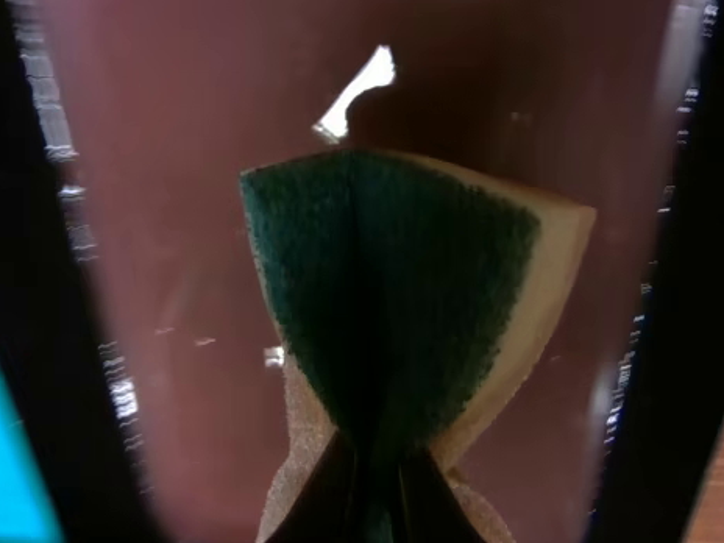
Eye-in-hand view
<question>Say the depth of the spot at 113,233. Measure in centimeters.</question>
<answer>approx. 15.7 cm</answer>
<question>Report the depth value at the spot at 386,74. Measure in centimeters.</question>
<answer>approx. 12.8 cm</answer>
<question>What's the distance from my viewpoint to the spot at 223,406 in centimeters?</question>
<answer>approx. 18.1 cm</answer>
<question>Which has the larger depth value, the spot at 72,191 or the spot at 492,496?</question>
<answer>the spot at 492,496</answer>
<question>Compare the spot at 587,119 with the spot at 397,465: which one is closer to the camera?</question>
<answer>the spot at 397,465</answer>
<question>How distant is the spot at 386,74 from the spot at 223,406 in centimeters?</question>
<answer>approx. 12.4 cm</answer>
